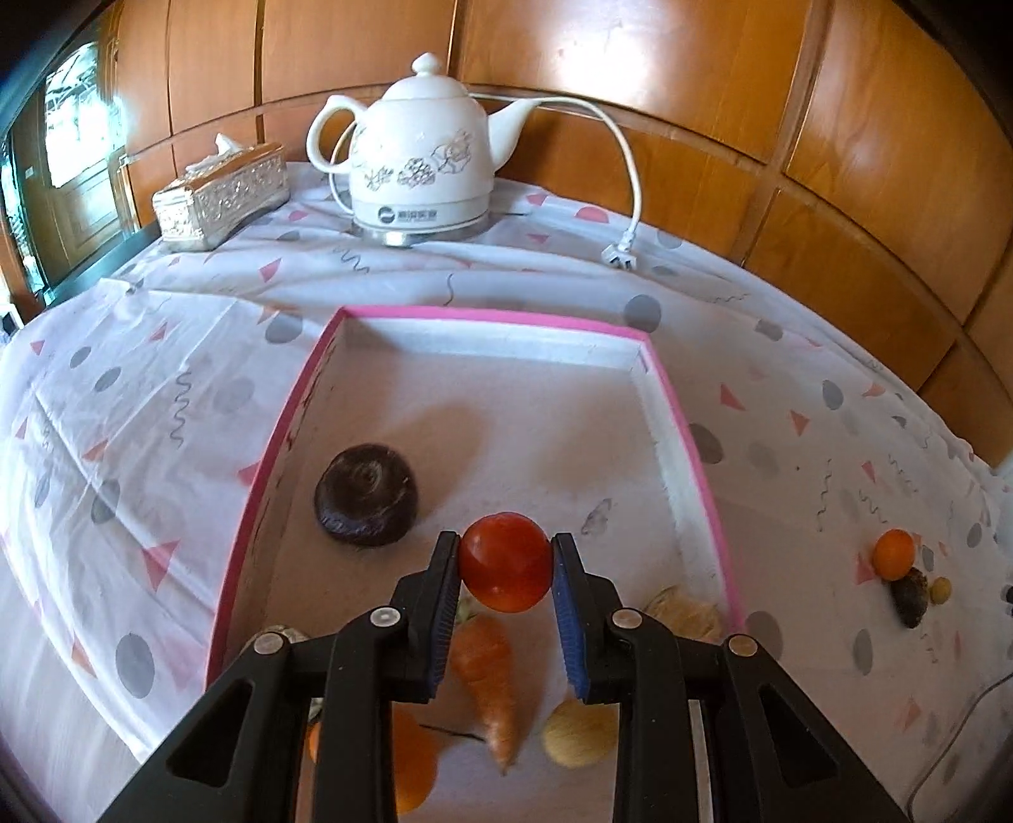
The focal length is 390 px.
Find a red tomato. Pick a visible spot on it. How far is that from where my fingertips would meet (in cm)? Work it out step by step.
Where the fingertips would meet: at (502, 542), depth ≈ 13.1 cm
Red tomato: at (505, 567), depth ≈ 10.3 cm
Ahead = object depth − fingertip depth = 10.3 − 13.1 = -2.8 cm
Right of the fingertips ≈ 0.1 cm
Down from the fingertips ≈ 0.0 cm
Distance = √(ahead² + right² + down²) = √((-2.8)² + 0.1² + 0.0²) = 2.8 cm
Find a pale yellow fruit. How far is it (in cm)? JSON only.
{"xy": [580, 738], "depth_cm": 9.6}
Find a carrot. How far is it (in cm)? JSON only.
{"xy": [491, 687], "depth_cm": 11.1}
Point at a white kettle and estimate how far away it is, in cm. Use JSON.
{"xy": [421, 171], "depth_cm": 27.7}
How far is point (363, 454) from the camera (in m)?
0.153
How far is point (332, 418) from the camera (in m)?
0.189
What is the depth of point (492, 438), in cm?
19.4
